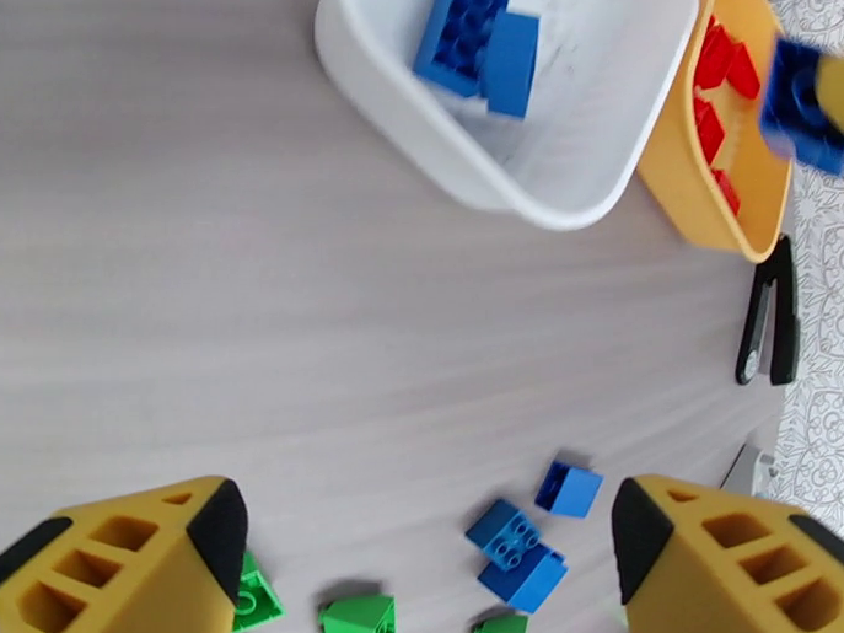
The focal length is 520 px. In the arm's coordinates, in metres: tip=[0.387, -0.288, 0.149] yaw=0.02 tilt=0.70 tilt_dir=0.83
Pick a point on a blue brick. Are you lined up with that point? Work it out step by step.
Blue brick: pixel (527, 585)
Going straight down, the gripper lands at: (257, 381)
Error right in the image: about 0.135 m
Error up in the image: about -0.136 m
Image right, in the arm's axes = (cos(yaw), sin(yaw)) = (cos(0.02), sin(0.02)) = (1.000, 0.020)
Image up, in the arm's axes = (-sin(yaw), cos(yaw)) = (-0.020, 1.000)
Move = error right * image right + error up * image up = 0.135 * (1.000, 0.020) + (-0.136) * (-0.020, 1.000) = (0.138, -0.133) m
Goal = tip + move = (0.387, -0.288) + (0.138, -0.133) = (0.525, -0.421) m
Length of the move = sqrt(0.138^2 + (-0.133)^2) = 0.192 m
Lined up (within 0.02 m)? 0.192 >= 0.02, so no
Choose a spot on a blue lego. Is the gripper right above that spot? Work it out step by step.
Blue lego: pixel (504, 532)
Going straight down, the gripper lands at: (257, 381)
Error right in the image: about 0.125 m
Error up in the image: about -0.100 m
Image right, in the arm's axes = (cos(yaw), sin(yaw)) = (cos(0.02), sin(0.02)) = (1.000, 0.020)
Image up, in the arm's axes = (-sin(yaw), cos(yaw)) = (-0.020, 1.000)
Move = error right * image right + error up * image up = 0.125 * (1.000, 0.020) + (-0.100) * (-0.020, 1.000) = (0.127, -0.098) m
Goal = tip + move = (0.387, -0.288) + (0.127, -0.098) = (0.514, -0.386) m
Length of the move = sqrt(0.127^2 + (-0.098)^2) = 0.160 m
Lined up (within 0.02 m)? 0.160 >= 0.02, so no
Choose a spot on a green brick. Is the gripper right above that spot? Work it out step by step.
Green brick: pixel (360, 623)
Going straight down, the gripper lands at: (257, 381)
Error right in the image: about 0.034 m
Error up in the image: about -0.130 m
Image right, in the arm's axes = (cos(yaw), sin(yaw)) = (cos(0.02), sin(0.02)) = (1.000, 0.020)
Image up, in the arm's axes = (-sin(yaw), cos(yaw)) = (-0.020, 1.000)
Move = error right * image right + error up * image up = 0.034 * (1.000, 0.020) + (-0.130) * (-0.020, 1.000) = (0.037, -0.129) m
Goal = tip + move = (0.387, -0.288) + (0.037, -0.129) = (0.424, -0.417) m
Length of the move = sqrt(0.037^2 + (-0.129)^2) = 0.134 m
Lined up (within 0.02 m)? 0.134 >= 0.02, so no
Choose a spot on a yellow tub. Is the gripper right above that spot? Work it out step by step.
Yellow tub: pixel (675, 170)
Going straight down, the gripper lands at: (257, 381)
Error right in the image: about 0.226 m
Error up in the image: about 0.107 m
Image right, in the arm's axes = (cos(yaw), sin(yaw)) = (cos(0.02), sin(0.02)) = (1.000, 0.020)
Image up, in the arm's axes = (-sin(yaw), cos(yaw)) = (-0.020, 1.000)
Move = error right * image right + error up * image up = 0.226 * (1.000, 0.020) + 0.107 * (-0.020, 1.000) = (0.224, 0.112) m
Goal = tip + move = (0.387, -0.288) + (0.224, 0.112) = (0.611, -0.176) m
Length of the move = sqrt(0.224^2 + 0.112^2) = 0.250 m
Lined up (within 0.02 m)? 0.250 >= 0.02, so no
